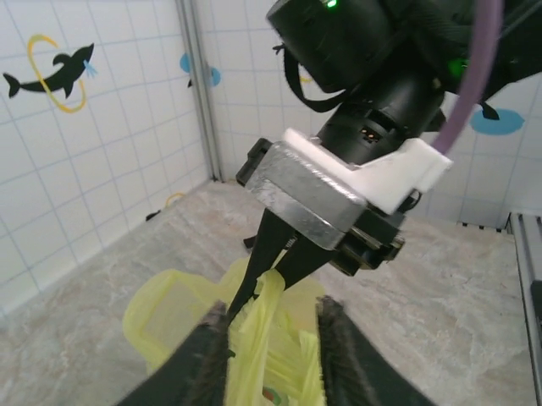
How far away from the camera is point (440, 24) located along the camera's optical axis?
178mm

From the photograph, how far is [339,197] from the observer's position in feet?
0.39

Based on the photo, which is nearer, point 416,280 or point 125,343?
point 125,343

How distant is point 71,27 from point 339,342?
71.3cm

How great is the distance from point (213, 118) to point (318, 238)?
837 millimetres

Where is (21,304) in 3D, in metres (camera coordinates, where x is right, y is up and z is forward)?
(-0.435, -0.176, 0.575)

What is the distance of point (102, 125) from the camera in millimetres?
661

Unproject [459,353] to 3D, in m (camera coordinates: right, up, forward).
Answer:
(0.238, -0.188, 0.413)

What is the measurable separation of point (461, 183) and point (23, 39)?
83.6cm

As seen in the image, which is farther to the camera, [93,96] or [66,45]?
[93,96]

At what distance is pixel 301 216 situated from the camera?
0.411 ft

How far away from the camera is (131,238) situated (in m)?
0.70

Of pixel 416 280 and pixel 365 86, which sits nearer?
pixel 365 86

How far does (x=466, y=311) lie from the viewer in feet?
1.53

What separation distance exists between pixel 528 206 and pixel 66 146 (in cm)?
89.5

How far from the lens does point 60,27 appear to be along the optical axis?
56.4 centimetres

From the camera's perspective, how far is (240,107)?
859 millimetres

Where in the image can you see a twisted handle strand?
(270, 297)
